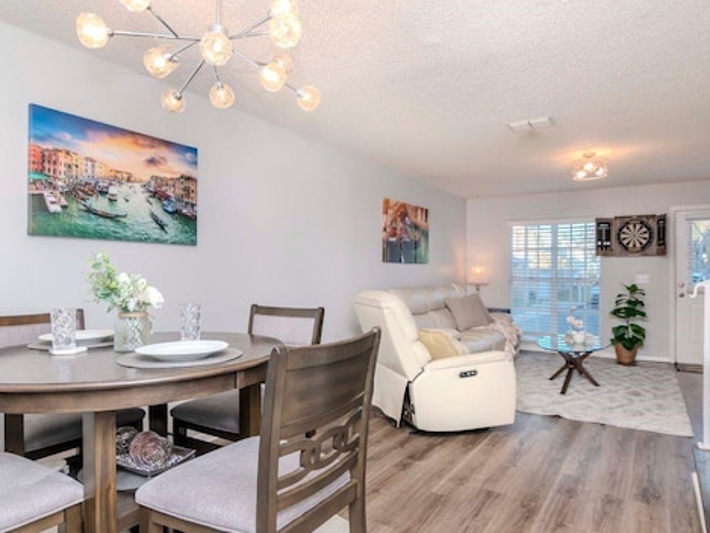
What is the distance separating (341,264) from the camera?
173 inches

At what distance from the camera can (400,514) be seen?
2.24 metres

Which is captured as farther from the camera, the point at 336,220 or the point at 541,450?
the point at 336,220

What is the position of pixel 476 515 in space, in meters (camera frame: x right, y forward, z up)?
(0.58, 2.23, -1.19)

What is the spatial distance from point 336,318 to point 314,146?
1.58 meters

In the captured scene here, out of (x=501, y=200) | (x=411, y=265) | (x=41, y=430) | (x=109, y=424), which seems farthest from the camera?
(x=501, y=200)

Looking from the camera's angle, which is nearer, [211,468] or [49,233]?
[211,468]

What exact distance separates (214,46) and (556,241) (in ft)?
20.7

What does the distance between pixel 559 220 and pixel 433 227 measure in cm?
196

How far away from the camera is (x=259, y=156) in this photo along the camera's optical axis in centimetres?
350

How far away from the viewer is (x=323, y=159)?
165 inches

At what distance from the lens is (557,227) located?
677cm

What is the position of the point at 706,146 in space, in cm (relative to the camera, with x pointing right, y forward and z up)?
(318, 421, 109)

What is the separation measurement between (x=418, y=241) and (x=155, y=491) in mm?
4881

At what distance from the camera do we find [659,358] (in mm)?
6093

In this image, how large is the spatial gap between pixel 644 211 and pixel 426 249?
2.95 meters

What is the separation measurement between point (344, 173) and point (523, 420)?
2665mm

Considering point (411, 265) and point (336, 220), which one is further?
point (411, 265)

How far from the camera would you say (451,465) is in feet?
9.27

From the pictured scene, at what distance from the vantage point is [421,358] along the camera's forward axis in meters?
3.38

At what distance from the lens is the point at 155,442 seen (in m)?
1.67

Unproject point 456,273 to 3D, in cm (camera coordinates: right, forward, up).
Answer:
(154, 705, -10)

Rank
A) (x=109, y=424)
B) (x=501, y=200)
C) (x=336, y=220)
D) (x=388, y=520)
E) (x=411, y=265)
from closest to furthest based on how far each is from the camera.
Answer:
1. (x=109, y=424)
2. (x=388, y=520)
3. (x=336, y=220)
4. (x=411, y=265)
5. (x=501, y=200)
